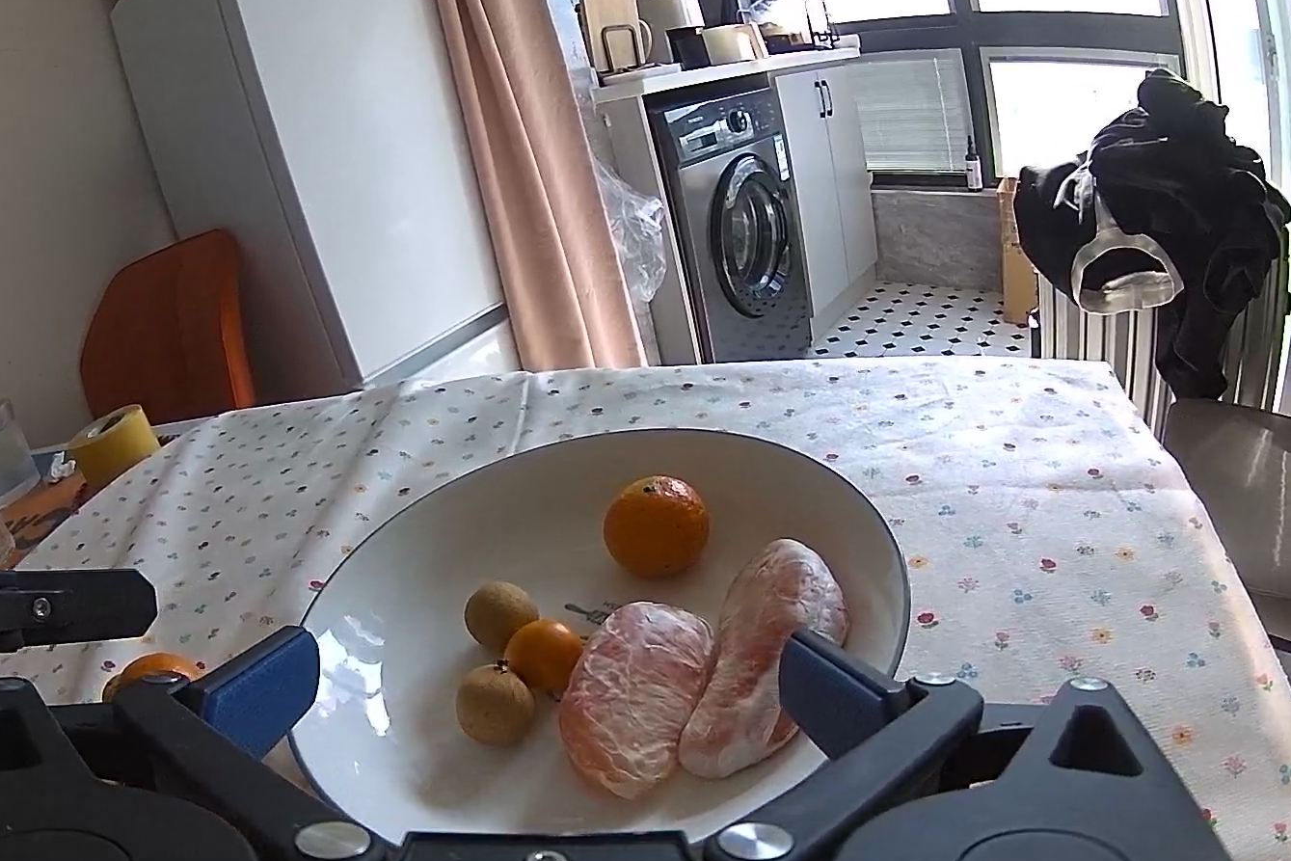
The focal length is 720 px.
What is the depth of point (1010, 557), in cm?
22.6
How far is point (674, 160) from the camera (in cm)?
149.9
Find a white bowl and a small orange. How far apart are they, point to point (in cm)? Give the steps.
White bowl: at (382, 744), depth ≈ 21.7 cm
Small orange: at (656, 523), depth ≈ 26.2 cm
Gap in the image plane ≈ 11.6 cm
Depth gap = 26.2 - 21.7 = 4.5 cm
Straight-line distance = √(gap in the image plane² + depth gap²) = √(11.6² + 4.5²) = 12.4 cm
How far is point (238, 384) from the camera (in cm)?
104.6
